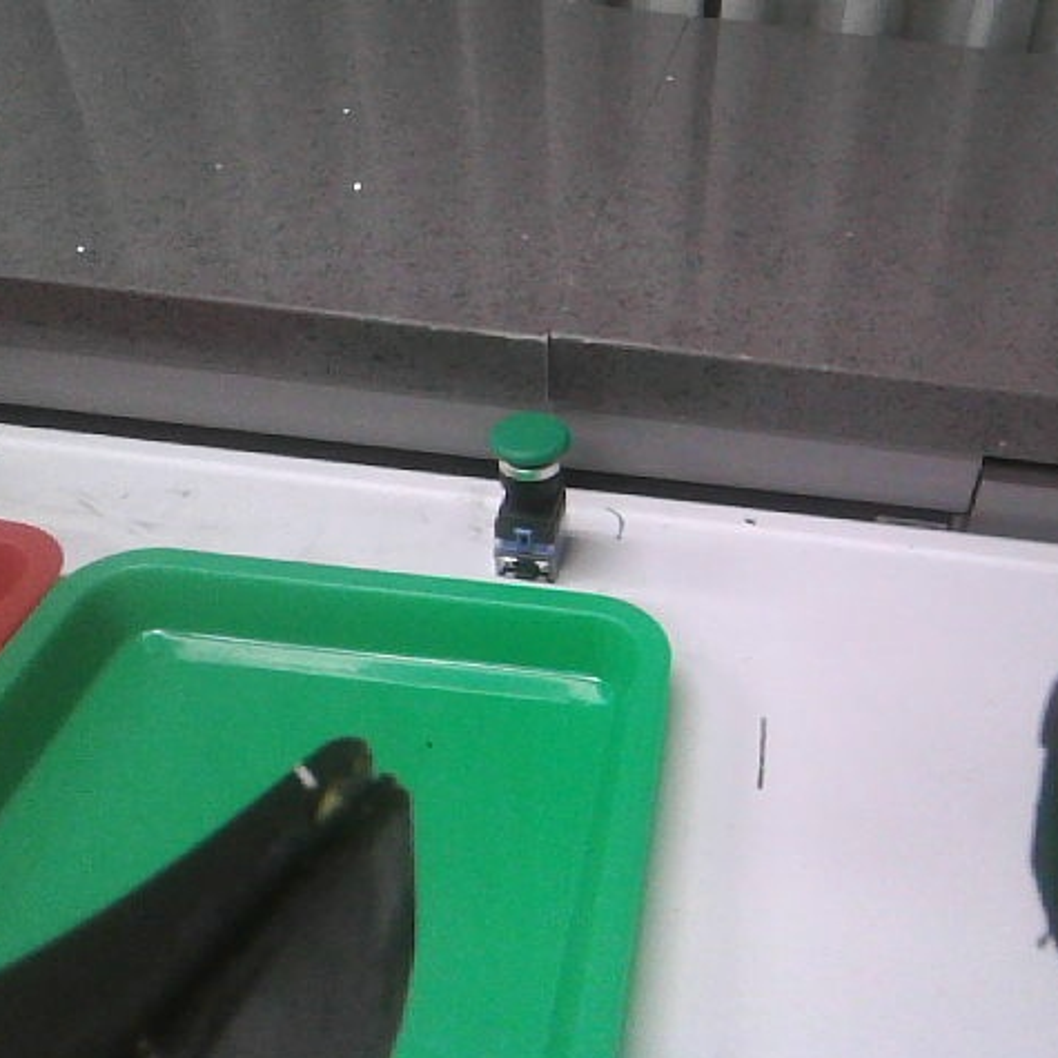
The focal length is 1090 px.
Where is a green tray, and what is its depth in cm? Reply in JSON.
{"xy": [172, 678], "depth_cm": 46.5}
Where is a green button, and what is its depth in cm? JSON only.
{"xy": [529, 439], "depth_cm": 50.3}
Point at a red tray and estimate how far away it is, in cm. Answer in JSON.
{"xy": [23, 555], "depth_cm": 47.6}
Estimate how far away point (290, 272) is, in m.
0.57
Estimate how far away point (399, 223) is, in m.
0.63
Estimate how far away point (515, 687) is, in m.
0.48
